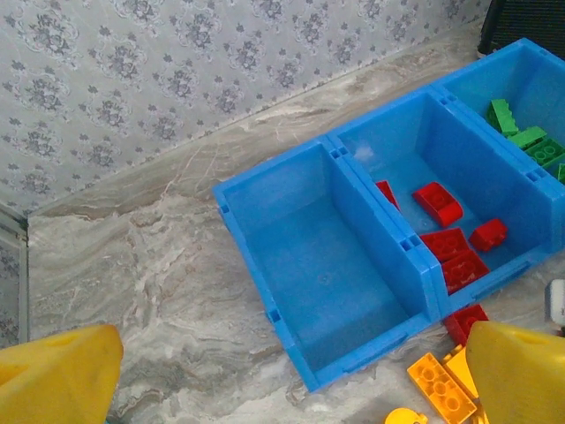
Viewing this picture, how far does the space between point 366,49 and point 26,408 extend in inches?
27.50

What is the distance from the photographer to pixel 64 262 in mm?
525

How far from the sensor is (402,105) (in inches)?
17.02

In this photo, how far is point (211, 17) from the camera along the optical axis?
1.598 feet

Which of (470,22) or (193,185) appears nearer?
(193,185)

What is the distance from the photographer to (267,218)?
48.3cm

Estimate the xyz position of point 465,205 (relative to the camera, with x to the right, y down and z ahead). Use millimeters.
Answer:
(241, -10, 464)

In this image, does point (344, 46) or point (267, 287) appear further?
point (344, 46)

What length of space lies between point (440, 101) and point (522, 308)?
0.263 m

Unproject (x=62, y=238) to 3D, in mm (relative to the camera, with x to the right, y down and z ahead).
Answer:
(-359, 42, 549)

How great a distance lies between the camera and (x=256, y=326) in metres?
0.431

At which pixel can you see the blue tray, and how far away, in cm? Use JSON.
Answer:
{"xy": [335, 291], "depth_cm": 43.3}

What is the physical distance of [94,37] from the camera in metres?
0.448

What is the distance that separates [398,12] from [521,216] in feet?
1.406

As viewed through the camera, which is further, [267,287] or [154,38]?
[154,38]

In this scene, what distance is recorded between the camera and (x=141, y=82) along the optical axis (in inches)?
20.35

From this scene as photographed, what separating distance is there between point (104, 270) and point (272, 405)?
1.012 ft

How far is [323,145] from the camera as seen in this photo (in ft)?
1.359
